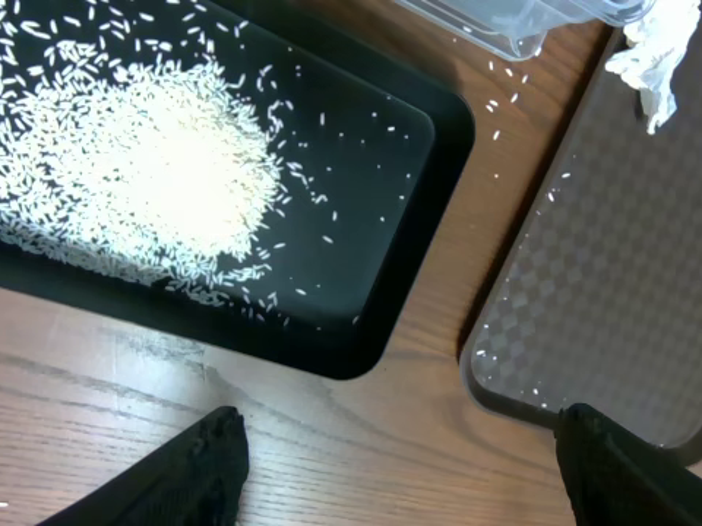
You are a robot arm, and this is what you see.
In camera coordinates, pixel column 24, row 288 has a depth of 10.1 in.
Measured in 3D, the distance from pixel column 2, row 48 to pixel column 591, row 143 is 14.2 in.
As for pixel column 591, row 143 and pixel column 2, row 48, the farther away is pixel column 591, row 143.
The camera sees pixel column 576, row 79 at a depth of 12.7 in.
